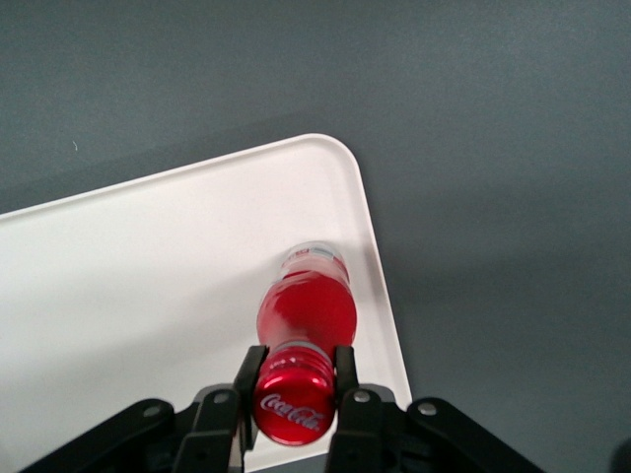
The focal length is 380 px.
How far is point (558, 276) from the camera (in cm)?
32.4
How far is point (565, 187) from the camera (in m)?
0.309
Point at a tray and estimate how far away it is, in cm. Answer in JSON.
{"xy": [134, 281], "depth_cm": 30.3}
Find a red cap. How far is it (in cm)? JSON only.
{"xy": [294, 391], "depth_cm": 12.5}
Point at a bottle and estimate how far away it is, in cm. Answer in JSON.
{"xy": [308, 314], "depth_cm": 17.4}
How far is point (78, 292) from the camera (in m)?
0.302
